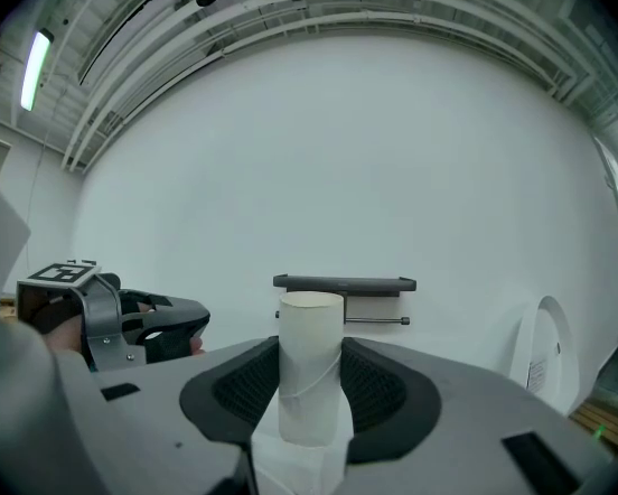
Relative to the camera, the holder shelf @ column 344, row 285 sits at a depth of 32 centimeters.
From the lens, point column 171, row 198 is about 61 centimeters away.
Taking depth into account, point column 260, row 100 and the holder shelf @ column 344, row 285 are 85 centimeters apart.
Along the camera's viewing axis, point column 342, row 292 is 33 centimeters out.
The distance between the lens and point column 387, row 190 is 43 centimeters.
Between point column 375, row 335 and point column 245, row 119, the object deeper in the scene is point column 245, row 119.
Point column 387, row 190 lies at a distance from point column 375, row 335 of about 39 centimeters.
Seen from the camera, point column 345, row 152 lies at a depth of 48 centimeters.
